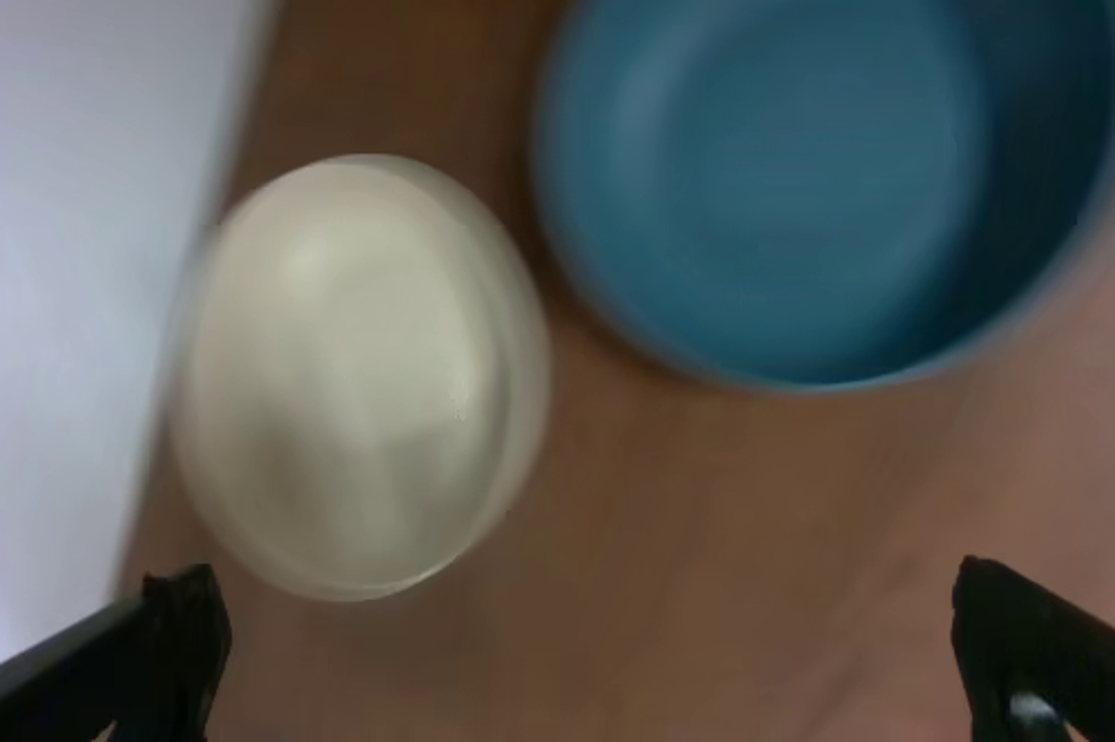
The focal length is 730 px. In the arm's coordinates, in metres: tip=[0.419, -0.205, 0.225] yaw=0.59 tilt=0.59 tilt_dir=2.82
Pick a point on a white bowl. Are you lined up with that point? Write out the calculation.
White bowl: at (362, 399)
Where the gripper would land: (778, 433)
Error right in the image ≈ -0.212 m
Error up in the image ≈ 0.009 m
Image right, in the arm's axes = (cos(yaw), sin(yaw)) = (cos(0.59), sin(0.59)) = (0.831, 0.556)
Image up, in the arm's axes = (-sin(yaw), cos(yaw)) = (-0.556, 0.831)
Move = error right × image right + error up × image up = -0.212 × (0.831, 0.556) + 0.009 × (-0.556, 0.831) = (-0.181, -0.110) m
New position = tip + move = (0.419, -0.205) + (-0.181, -0.110) = (0.238, -0.315) m
Distance to move = √((-0.181)² + (-0.110)²) = 0.212 m
Lined up (within 0.02 m)? 0.212 ≥ 0.02, so no
